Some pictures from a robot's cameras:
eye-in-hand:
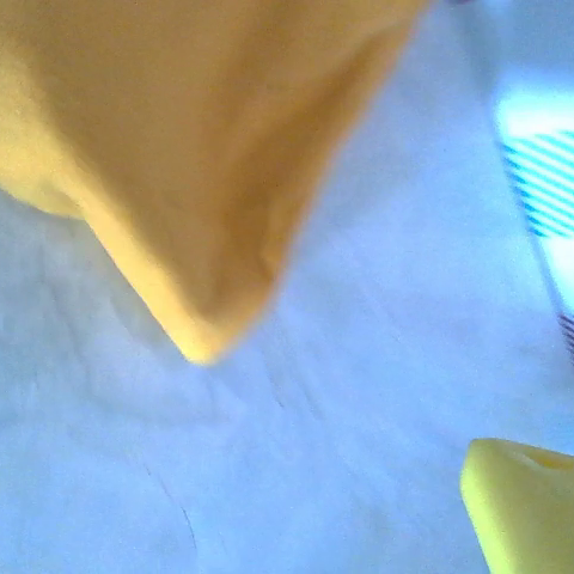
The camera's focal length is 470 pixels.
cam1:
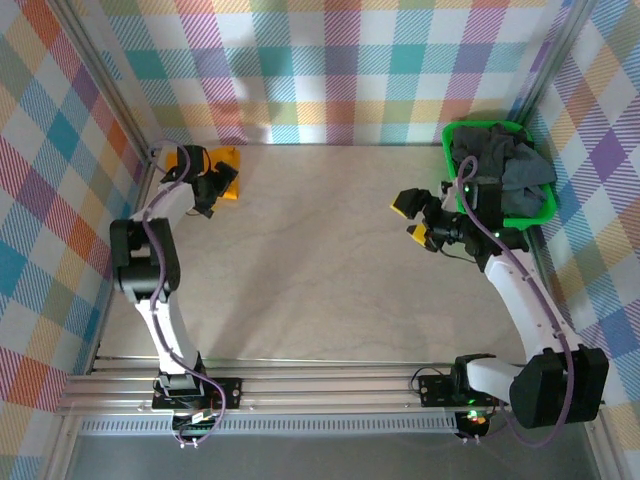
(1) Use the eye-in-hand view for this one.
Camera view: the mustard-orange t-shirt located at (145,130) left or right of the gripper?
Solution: Left
